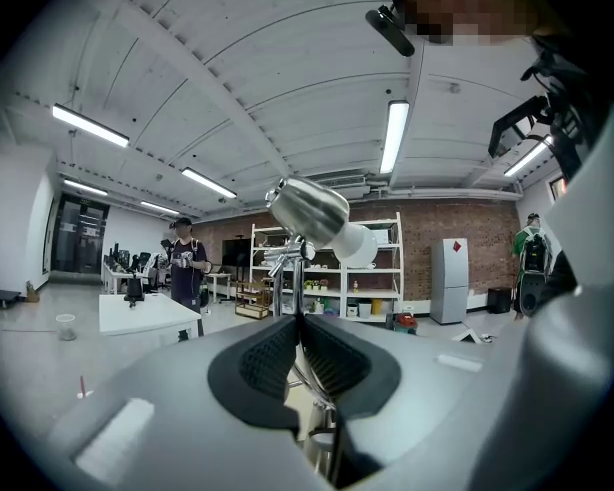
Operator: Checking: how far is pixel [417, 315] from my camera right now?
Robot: Pixel [417, 315] sits about 266.3 cm away.
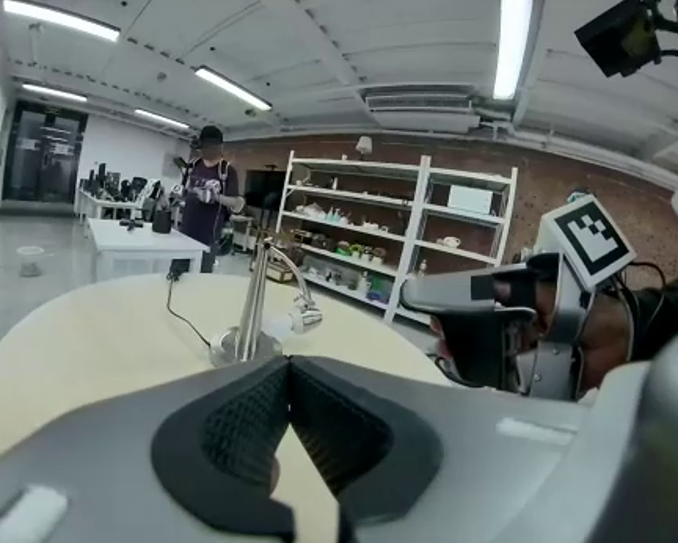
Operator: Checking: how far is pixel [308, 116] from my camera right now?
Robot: Pixel [308, 116] sits about 392.8 cm away.
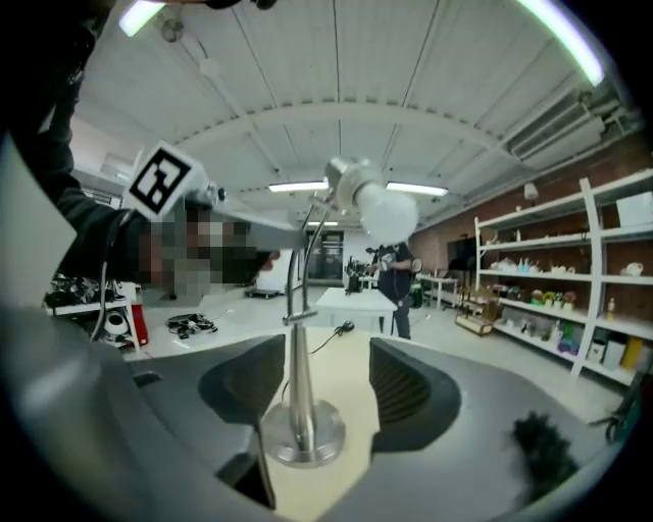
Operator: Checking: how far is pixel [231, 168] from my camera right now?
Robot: Pixel [231, 168] sits about 250.2 cm away.
